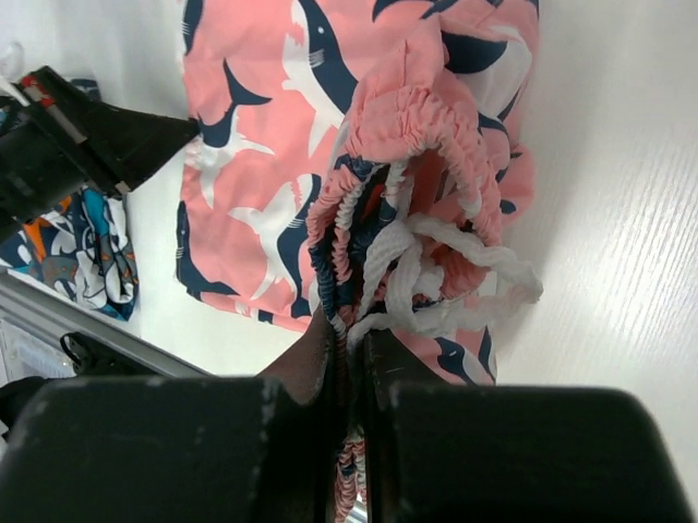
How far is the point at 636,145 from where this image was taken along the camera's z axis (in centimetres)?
25.2

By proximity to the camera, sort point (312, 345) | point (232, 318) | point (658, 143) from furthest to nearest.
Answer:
point (232, 318) > point (658, 143) > point (312, 345)

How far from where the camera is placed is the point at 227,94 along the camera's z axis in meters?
0.308

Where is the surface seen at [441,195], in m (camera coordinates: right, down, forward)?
(0.026, -0.021, 0.129)

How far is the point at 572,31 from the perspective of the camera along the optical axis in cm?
24.9

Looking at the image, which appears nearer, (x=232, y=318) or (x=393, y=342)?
(x=393, y=342)

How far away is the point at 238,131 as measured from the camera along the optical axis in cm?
31.6

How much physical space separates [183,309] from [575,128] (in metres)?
0.424

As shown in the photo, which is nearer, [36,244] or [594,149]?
[594,149]

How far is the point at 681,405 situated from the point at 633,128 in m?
0.191

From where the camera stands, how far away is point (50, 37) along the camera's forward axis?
44.7cm

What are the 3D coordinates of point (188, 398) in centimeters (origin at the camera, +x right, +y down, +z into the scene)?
(-1.4, 1.2, 3.5)

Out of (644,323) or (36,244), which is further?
(36,244)

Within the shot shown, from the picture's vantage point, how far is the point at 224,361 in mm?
472

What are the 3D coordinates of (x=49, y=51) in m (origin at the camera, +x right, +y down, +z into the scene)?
(-0.341, -0.234, 0.453)

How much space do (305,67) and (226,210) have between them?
0.442ft

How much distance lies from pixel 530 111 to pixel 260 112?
186mm

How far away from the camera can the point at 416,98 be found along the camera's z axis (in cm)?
10.6

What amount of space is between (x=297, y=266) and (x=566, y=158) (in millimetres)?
204

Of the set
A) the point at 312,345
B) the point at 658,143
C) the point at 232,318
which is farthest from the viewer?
the point at 232,318

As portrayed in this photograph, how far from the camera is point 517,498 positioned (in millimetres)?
30

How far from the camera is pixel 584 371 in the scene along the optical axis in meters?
0.305
